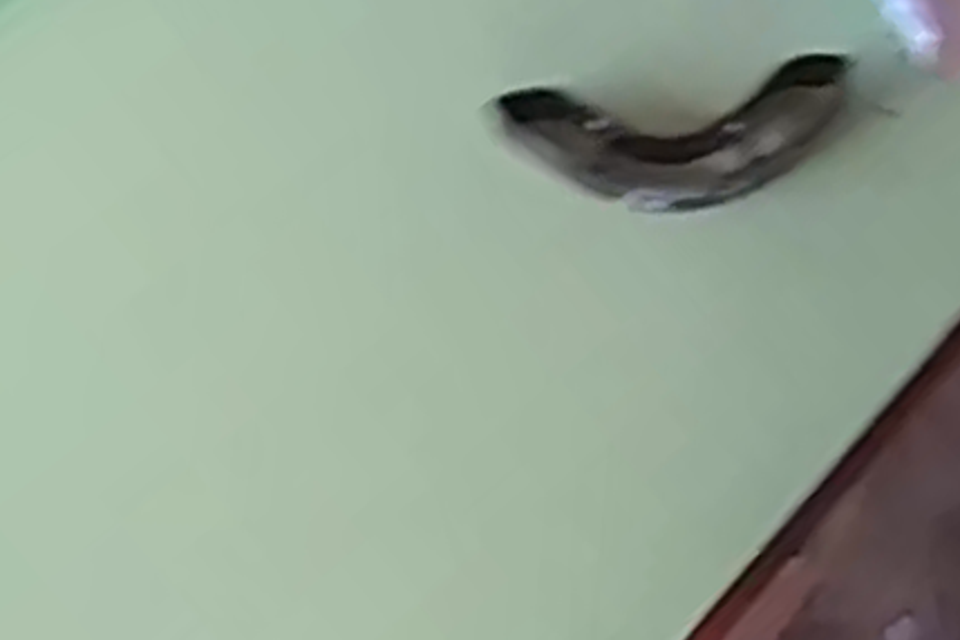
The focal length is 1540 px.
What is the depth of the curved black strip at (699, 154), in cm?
83.4
